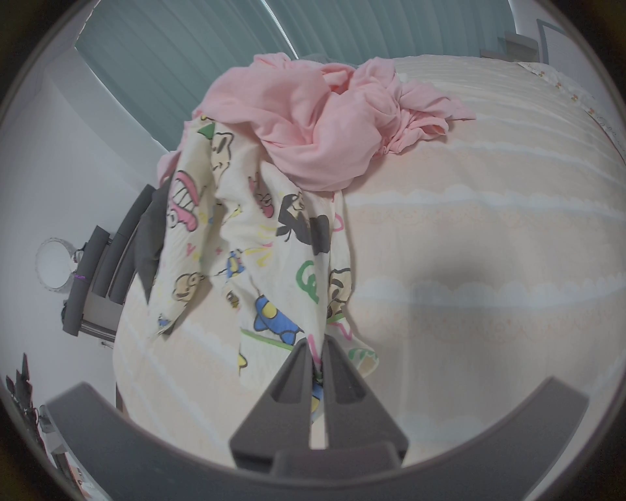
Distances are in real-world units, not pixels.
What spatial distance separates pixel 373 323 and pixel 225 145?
0.168 m

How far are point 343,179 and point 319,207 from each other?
1.22 inches

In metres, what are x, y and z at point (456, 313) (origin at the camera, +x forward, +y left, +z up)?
(0.071, -0.078, -0.034)

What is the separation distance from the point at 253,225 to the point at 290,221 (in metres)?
0.033

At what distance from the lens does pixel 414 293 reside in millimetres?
88

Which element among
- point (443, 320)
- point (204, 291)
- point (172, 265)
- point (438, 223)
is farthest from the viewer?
point (204, 291)

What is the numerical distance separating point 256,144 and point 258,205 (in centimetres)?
5.7

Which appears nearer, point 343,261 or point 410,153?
point 343,261

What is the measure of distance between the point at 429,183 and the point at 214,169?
0.178 m

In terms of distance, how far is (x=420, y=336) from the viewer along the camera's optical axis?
0.247 ft

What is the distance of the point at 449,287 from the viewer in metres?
0.079

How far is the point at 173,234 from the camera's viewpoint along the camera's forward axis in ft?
0.388

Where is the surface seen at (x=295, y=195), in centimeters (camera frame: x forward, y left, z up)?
(10.0, 1.0, 3.4)

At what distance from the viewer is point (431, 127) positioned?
4.70 inches

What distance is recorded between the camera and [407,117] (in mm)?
120

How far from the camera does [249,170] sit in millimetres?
119

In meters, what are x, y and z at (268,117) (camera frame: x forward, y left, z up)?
(0.104, 0.033, 0.100)

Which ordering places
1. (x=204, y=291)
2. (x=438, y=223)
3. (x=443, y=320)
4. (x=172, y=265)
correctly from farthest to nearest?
(x=204, y=291) → (x=172, y=265) → (x=438, y=223) → (x=443, y=320)

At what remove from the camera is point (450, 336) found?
68 millimetres

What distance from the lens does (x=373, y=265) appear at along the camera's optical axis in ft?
0.350

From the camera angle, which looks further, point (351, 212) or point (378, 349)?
point (351, 212)

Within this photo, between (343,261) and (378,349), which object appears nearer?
(378,349)

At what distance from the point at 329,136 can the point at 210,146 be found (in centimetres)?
10.2
